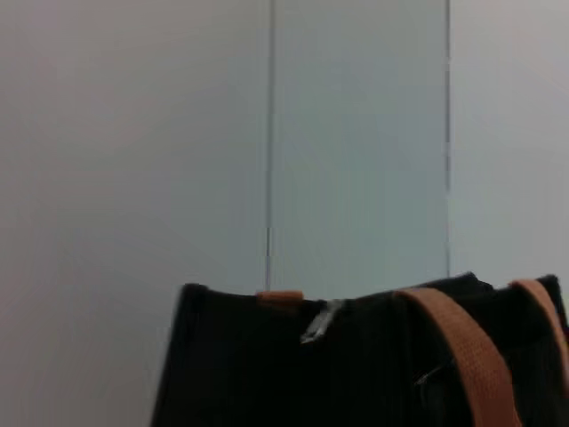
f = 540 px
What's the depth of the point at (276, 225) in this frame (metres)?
0.581 m.
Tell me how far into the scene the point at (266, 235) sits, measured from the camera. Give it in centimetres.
57.0 cm.
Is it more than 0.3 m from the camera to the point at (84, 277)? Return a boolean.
True
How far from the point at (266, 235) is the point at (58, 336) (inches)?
8.8 in.
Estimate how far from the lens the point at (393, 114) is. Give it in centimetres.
71.5 cm.
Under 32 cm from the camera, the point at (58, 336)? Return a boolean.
False
